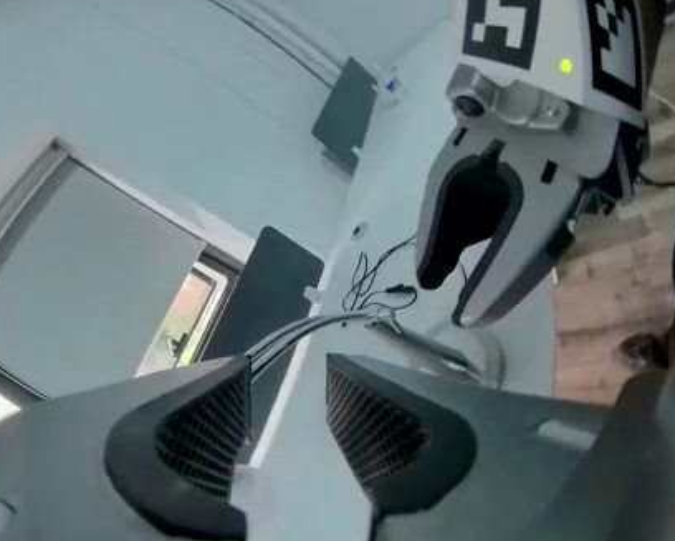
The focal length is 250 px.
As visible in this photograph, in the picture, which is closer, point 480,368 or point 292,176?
point 480,368

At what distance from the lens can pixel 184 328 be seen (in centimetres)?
99.1

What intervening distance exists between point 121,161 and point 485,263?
0.835 m

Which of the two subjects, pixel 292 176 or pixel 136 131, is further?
pixel 292 176

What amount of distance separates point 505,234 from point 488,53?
86 millimetres

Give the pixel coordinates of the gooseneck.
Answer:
[300,331]

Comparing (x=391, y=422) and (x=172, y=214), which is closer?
(x=391, y=422)

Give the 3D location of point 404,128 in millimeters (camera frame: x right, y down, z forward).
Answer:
(273, -537, 866)

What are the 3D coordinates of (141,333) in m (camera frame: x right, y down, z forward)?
(-0.569, 0.206, 0.602)

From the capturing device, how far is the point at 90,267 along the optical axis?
20.61 inches

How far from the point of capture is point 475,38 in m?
0.087

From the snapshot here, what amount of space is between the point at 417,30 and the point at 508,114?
159.6 centimetres

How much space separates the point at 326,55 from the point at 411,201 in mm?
1123

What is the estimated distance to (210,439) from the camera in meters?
0.079

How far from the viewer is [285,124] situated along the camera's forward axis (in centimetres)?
91.7

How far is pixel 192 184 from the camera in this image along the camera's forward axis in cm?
63.2

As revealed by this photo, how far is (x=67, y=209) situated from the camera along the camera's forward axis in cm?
48.3

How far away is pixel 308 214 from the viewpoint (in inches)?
34.84
